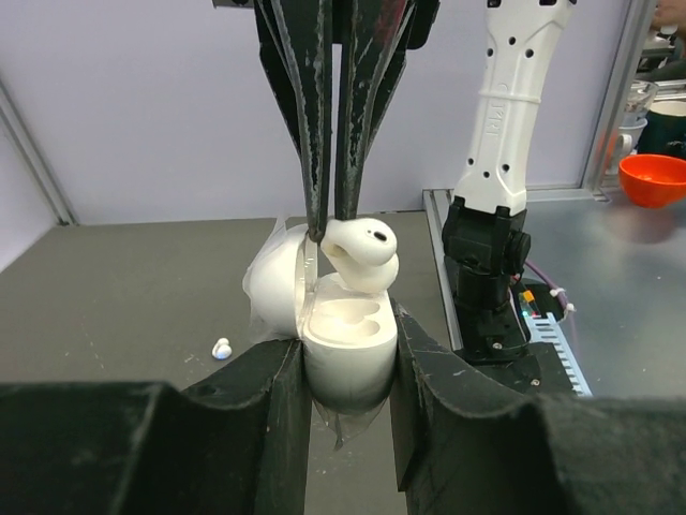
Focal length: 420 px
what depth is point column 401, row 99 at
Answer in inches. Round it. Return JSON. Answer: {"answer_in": 27}
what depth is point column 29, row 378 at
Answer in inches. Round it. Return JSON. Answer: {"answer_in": 19}
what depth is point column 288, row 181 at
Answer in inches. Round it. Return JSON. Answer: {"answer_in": 31}
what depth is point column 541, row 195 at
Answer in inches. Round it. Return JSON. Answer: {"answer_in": 29}
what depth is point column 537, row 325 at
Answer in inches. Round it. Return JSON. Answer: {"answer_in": 20}
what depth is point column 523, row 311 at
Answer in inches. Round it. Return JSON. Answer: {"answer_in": 21}
